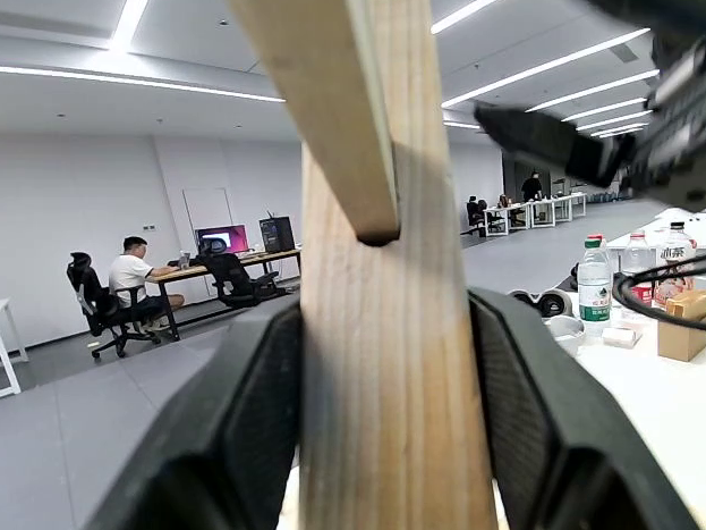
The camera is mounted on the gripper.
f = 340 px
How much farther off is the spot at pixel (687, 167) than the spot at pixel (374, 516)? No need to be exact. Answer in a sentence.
Depth-wise, the spot at pixel (687, 167) exceeds the spot at pixel (374, 516) by 7 centimetres.
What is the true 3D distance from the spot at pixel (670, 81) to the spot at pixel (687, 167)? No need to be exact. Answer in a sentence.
The spot at pixel (687, 167) lies at a distance from the spot at pixel (670, 81) of about 5 centimetres.
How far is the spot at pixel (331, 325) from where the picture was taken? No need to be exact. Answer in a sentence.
In this image, the depth of the spot at pixel (331, 325) is roughly 8 centimetres.
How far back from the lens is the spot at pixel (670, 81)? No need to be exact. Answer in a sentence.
As far as I can tell, the spot at pixel (670, 81) is 15 centimetres from the camera.
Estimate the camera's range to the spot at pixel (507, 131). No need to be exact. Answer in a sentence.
The spot at pixel (507, 131) appears at a camera distance of 20 centimetres.
